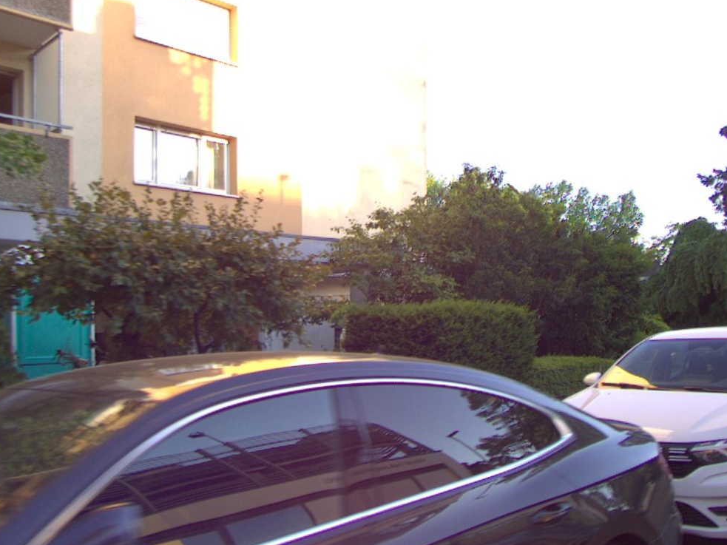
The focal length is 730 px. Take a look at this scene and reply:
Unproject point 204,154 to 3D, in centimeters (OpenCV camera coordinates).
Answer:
(-341, -240, 1554)

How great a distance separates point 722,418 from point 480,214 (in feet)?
26.9

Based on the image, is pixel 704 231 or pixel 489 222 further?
pixel 704 231

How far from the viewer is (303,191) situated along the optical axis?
60.0 ft

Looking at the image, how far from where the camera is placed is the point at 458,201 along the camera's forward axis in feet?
45.5

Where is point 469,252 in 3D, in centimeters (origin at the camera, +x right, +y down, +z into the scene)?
(183, -32, 1297)

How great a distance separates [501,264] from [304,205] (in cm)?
667

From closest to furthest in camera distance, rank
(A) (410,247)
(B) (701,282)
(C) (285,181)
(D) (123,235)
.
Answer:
(D) (123,235), (A) (410,247), (C) (285,181), (B) (701,282)

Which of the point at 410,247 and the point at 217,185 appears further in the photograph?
the point at 217,185

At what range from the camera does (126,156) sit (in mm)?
13901

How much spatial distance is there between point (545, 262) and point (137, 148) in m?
8.27

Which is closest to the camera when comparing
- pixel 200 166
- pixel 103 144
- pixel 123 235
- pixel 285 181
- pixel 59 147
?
pixel 123 235

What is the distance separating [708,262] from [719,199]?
1035 centimetres

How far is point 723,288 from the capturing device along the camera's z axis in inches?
1449

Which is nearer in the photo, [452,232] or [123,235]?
[123,235]

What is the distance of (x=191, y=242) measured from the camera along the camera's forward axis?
23.2 feet

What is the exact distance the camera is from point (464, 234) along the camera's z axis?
13310mm

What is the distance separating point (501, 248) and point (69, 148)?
7.33 metres

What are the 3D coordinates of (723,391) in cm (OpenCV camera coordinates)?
(253, 82, 535)

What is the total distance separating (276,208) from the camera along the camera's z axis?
16453mm

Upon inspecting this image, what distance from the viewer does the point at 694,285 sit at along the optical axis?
121 feet

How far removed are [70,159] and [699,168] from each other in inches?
1654

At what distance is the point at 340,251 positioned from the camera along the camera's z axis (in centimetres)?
1174
